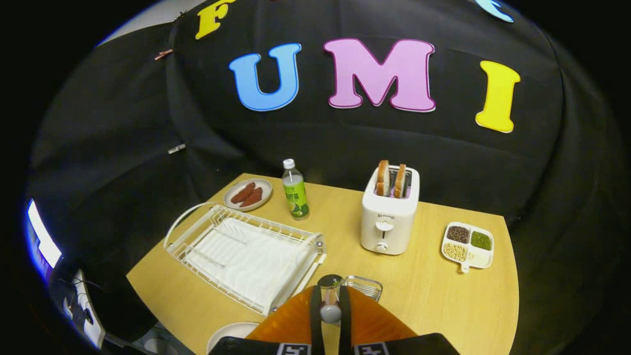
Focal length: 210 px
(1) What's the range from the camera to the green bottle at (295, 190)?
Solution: It's 563 mm away.
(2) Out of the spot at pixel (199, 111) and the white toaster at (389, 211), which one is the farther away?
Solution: The spot at pixel (199, 111), it's more distant.
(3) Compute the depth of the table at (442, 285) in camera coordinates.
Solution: Approximately 333 mm.
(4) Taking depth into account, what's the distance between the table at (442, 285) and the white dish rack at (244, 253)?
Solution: I get 500 mm.
